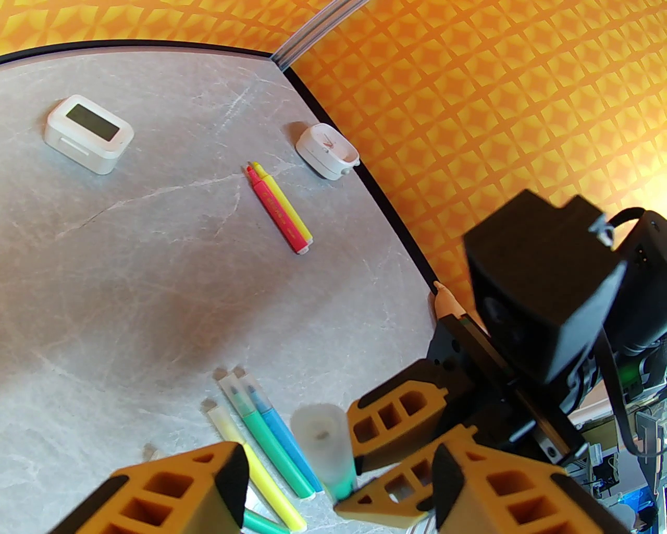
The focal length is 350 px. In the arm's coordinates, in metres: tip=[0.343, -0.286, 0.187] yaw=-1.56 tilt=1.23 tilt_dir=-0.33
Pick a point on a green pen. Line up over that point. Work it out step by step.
Green pen: at (230, 384)
Going straight down, the gripper lands at: (313, 442)
Offset right in the picture ≈ 0.063 m, after correcting for the viewing angle (in raw pixels, the point is left of the landing spot)
Offset up in the picture ≈ 0.071 m
Picture right, in the arm's axes = (cos(yaw), sin(yaw)) = (cos(-1.56), sin(-1.56)) = (0.011, -1.000)
Picture up, in the arm's axes = (-sin(yaw), cos(yaw)) = (1.000, 0.011)
Move = offset right × picture right + offset up × picture up = 0.063 × (0.011, -1.000) + 0.071 × (1.000, 0.011) = (0.072, -0.062) m
New position = tip + move = (0.343, -0.286) + (0.072, -0.062) = (0.415, -0.348) m
Length of the move = √(0.072² + (-0.062)²) = 0.095 m
Lined up before moving (within 0.02 m)? 0.095 ≥ 0.02, so no
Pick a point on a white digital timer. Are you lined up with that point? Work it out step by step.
White digital timer: at (82, 130)
Going straight down, the gripper lands at: (313, 442)
Offset right in the picture ≈ -0.143 m
Offset up in the picture ≈ 0.218 m
Picture right, in the arm's axes = (cos(yaw), sin(yaw)) = (cos(-1.56), sin(-1.56)) = (0.011, -1.000)
Picture up, in the arm's axes = (-sin(yaw), cos(yaw)) = (1.000, 0.011)
Move = offset right × picture right + offset up × picture up = -0.143 × (0.011, -1.000) + 0.218 × (1.000, 0.011) = (0.216, 0.145) m
New position = tip + move = (0.343, -0.286) + (0.216, 0.145) = (0.559, -0.141) m
Length of the move = √(0.216² + 0.145²) = 0.260 m
Lined up (within 0.02 m)? 0.260 ≥ 0.02, so no
